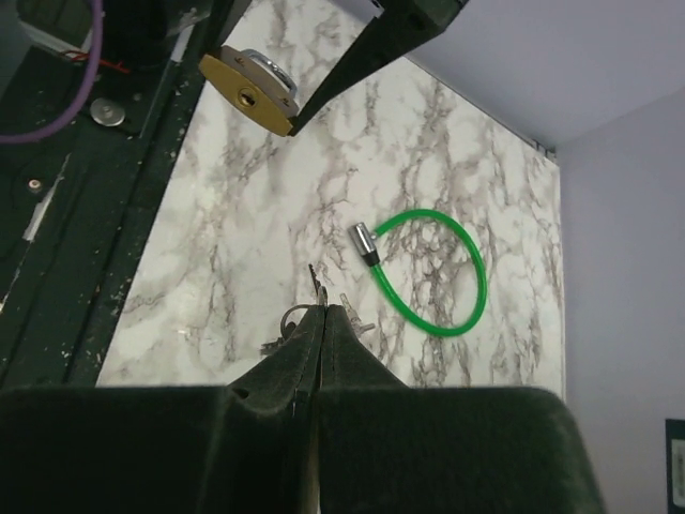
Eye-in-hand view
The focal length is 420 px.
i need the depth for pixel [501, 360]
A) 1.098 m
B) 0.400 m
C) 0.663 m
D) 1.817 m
C
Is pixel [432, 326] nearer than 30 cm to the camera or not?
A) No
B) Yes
A
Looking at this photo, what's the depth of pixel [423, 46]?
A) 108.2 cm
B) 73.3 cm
B
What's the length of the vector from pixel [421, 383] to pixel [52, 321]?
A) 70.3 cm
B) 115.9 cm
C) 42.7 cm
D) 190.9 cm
C
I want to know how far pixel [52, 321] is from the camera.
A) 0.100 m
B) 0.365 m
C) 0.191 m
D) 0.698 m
B
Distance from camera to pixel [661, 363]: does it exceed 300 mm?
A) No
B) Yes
B
